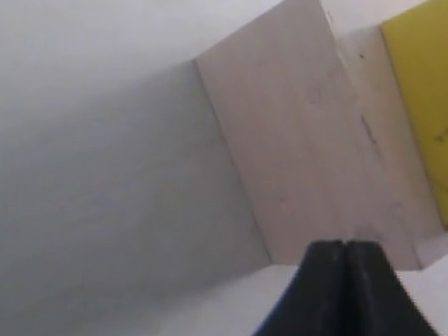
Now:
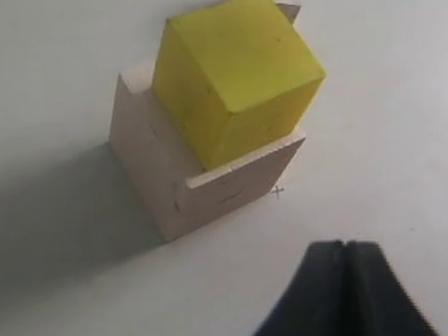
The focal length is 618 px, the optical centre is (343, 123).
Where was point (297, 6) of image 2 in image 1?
out of view
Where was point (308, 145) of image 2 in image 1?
out of view
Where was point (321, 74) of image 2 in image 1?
out of view
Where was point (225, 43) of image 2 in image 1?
out of view
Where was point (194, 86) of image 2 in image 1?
out of view
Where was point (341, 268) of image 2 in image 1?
on the gripper
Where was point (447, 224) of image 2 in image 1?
out of view
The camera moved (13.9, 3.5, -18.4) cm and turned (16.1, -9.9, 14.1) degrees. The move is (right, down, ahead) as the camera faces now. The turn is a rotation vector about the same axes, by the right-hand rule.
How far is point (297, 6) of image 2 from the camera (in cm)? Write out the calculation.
Match in image 1: out of view, so can't triangulate
Depth ≈ 47.0 cm
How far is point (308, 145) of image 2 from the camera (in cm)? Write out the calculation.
Match in image 1: out of view, so can't triangulate
Depth ≈ 45.3 cm
